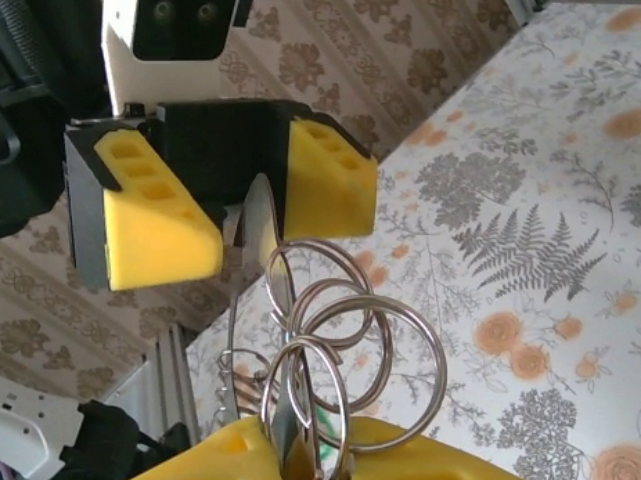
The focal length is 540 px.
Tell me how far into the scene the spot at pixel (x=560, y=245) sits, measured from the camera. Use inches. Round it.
~19 inches
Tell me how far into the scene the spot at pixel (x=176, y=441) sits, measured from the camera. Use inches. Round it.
~25 inches
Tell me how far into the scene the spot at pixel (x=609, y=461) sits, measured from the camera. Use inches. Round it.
~13 inches
